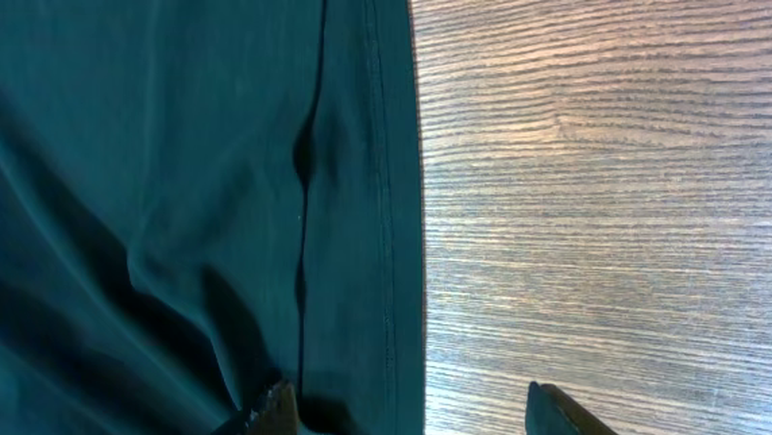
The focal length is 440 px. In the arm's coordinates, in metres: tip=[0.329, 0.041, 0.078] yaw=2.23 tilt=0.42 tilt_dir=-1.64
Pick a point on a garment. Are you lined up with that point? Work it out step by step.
Garment: pixel (208, 274)
Where the gripper would land: (493, 296)
Offset right in the image ≈ -0.148 m
Offset up in the image ≈ -0.003 m
Image right, in the arm's axes = (cos(yaw), sin(yaw)) = (cos(2.23), sin(2.23)) = (-0.612, 0.790)
Image up, in the arm's axes = (-sin(yaw), cos(yaw)) = (-0.790, -0.612)
Move = offset right * image right + offset up * image up = -0.148 * (-0.612, 0.790) + (-0.003) * (-0.790, -0.612) = (0.093, -0.115) m
Target = tip + move = (0.329, 0.041) + (0.093, -0.115) = (0.422, -0.074) m
Length of the move = sqrt(0.093^2 + (-0.115)^2) = 0.148 m
Lined up (within 0.02 m)? 0.148 >= 0.02, so no
